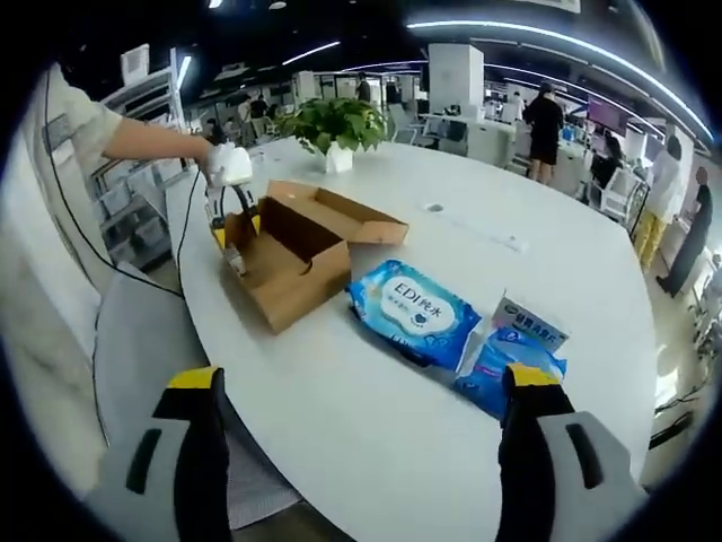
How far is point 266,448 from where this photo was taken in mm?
200

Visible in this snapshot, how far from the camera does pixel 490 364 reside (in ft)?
0.723

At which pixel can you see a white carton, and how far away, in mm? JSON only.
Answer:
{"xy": [534, 324], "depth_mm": 248}

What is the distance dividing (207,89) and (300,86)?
8.338ft

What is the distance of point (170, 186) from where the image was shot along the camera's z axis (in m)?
1.212

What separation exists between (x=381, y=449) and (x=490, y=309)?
26.0cm

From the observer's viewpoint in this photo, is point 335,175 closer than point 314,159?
Yes

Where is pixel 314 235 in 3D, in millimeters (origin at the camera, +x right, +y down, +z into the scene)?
(-85, -55, 412)

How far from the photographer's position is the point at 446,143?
3872 millimetres

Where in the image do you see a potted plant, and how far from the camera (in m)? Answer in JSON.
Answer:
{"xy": [336, 121], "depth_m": 0.679}

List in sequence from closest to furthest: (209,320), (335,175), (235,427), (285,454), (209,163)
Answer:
(285,454) → (235,427) → (209,163) → (209,320) → (335,175)

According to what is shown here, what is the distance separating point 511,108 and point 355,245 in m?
5.694

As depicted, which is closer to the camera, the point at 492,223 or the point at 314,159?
the point at 492,223

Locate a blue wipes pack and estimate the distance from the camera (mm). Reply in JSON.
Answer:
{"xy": [423, 316], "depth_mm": 299}

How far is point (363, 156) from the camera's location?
1.005 meters

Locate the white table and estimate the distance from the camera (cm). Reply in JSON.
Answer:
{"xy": [372, 428], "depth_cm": 22.3}

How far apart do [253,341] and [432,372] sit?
0.259 m

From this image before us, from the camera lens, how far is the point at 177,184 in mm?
1208

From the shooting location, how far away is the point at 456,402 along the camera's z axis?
235 millimetres

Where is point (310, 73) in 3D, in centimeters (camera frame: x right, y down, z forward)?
(-133.9, -502.8, 459.1)

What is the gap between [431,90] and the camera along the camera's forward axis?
424.8cm
